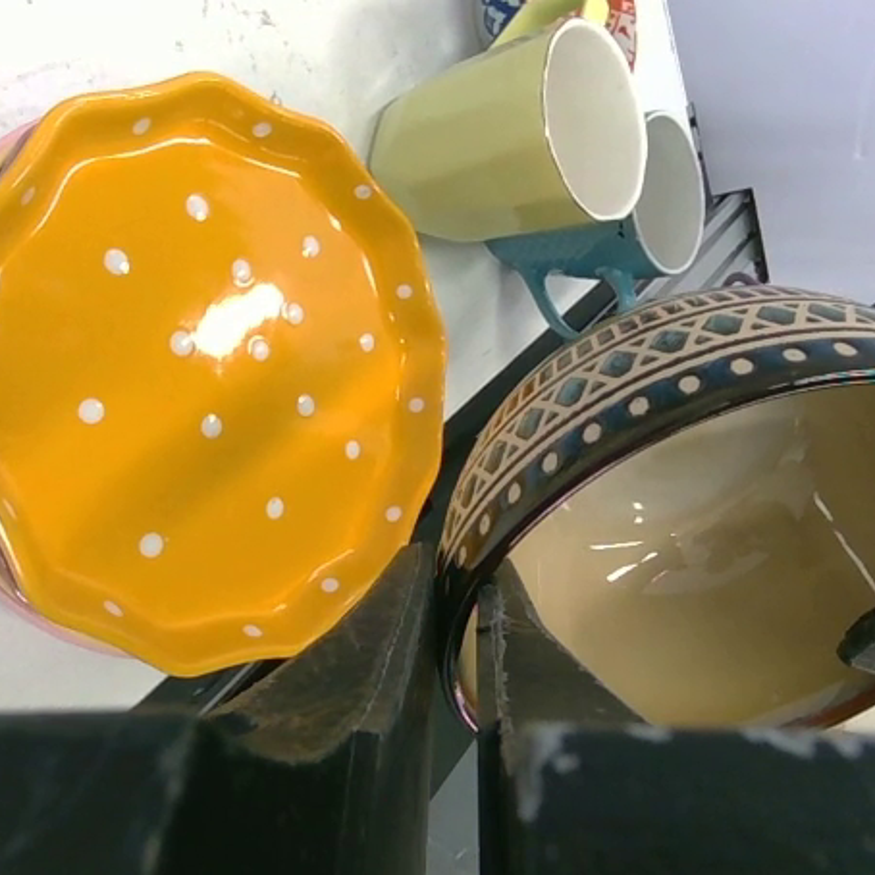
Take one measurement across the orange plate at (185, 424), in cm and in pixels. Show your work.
Real span ≈ 19.0 cm
Opposite edges: (179, 673), (201, 74)
Span in pixels = √((201 - 179)² + (673 - 74)²) = 599 px
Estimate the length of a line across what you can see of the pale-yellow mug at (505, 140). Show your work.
Real span ≈ 7.6 cm
Opposite edges: (483, 53), (530, 232)
Span in pixels = √((530 - 483)² + (232 - 53)²) = 185 px
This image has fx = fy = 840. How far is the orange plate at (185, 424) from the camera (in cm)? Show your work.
Depth = focal length · real span / span in pixels = 840 · 19.0 / 599 = 26.6 cm
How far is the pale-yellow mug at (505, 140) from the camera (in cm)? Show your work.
Depth = focal length · real span / span in pixels = 840 · 7.6 / 185 = 34.5 cm
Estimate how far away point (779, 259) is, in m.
0.785
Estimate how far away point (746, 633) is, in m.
0.183
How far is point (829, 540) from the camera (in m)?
0.176
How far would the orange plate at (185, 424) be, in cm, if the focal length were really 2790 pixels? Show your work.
Depth = focal length · real span / span in pixels = 2790 · 19.0 / 599 = 88.5 cm
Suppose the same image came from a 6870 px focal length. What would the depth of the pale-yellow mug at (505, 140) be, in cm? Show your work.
Depth = focal length · real span / span in pixels = 6870 · 7.6 / 185 = 282.2 cm
